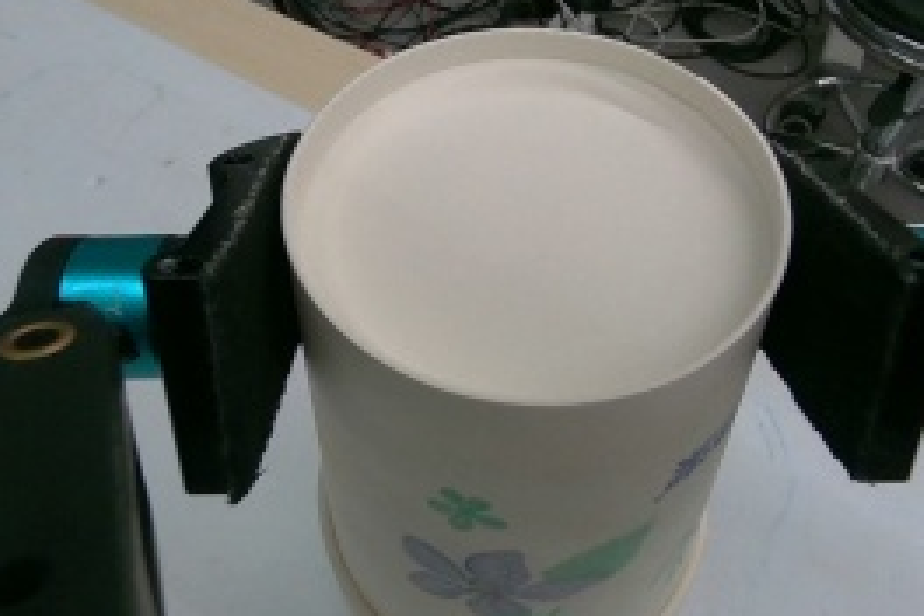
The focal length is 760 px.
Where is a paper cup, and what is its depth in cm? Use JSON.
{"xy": [537, 218], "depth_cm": 9.0}
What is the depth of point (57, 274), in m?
0.08
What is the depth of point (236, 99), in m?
0.40
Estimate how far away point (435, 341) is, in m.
0.08
